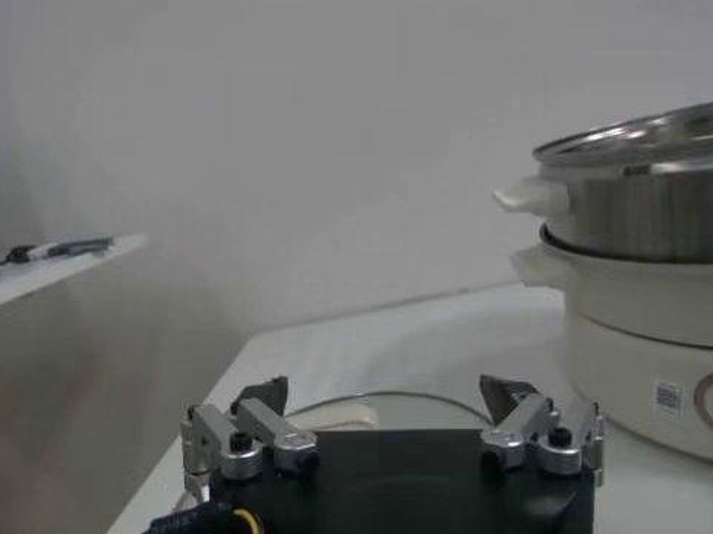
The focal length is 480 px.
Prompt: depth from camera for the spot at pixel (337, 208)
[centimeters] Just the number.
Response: 75.1

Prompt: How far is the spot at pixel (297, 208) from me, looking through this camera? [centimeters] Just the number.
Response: 75.5

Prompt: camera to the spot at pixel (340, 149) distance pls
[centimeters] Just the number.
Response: 72.9

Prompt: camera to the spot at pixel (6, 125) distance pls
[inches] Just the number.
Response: 29.7

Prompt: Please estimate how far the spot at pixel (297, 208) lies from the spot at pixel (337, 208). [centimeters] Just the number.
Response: 6.2

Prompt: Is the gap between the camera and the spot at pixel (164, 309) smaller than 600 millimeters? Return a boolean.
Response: False

